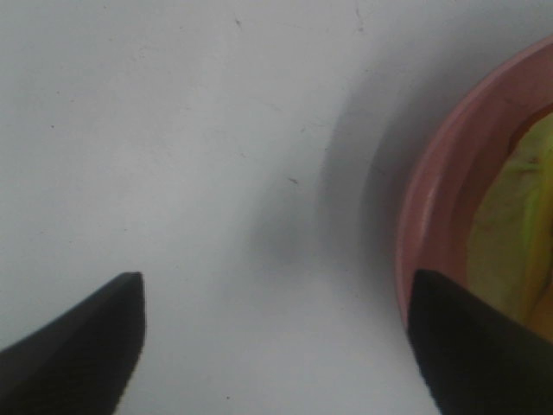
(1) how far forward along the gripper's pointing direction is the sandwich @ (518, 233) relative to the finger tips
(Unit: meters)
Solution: 0.068
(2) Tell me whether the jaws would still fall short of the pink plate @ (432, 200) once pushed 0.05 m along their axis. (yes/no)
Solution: yes
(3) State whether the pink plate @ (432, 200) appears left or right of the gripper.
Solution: right
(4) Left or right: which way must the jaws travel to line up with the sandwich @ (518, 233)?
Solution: right
